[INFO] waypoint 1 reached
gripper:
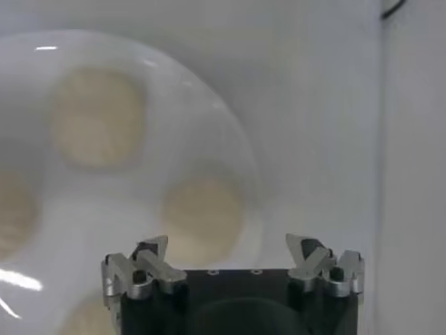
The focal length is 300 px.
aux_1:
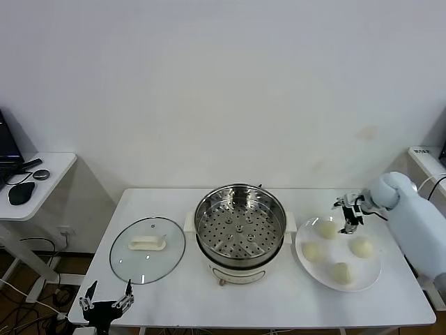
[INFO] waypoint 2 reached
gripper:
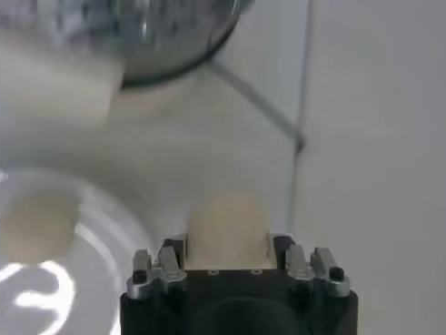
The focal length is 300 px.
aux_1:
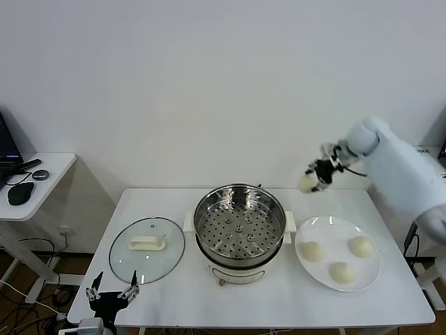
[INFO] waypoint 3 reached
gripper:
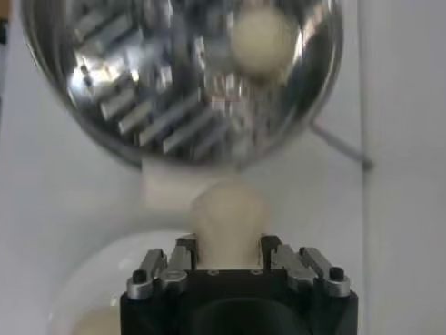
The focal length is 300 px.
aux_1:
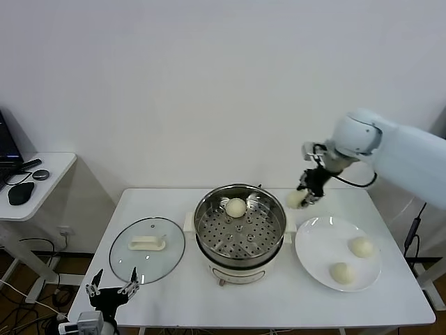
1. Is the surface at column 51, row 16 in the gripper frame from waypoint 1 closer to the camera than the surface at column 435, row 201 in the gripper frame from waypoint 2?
yes
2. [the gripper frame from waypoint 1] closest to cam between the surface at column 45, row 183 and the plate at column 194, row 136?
surface at column 45, row 183
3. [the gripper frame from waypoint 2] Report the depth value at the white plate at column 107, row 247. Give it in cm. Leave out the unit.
36.0
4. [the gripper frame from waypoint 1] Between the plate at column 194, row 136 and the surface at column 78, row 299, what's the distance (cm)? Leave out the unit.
18.4
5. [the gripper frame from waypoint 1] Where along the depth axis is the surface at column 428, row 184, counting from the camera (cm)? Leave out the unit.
34.5
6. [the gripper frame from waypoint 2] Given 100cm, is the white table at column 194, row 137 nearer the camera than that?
yes
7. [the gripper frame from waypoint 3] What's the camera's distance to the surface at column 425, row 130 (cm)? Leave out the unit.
55.9
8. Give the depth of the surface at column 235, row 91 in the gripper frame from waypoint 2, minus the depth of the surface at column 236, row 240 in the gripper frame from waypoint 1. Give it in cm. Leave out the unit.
13.3
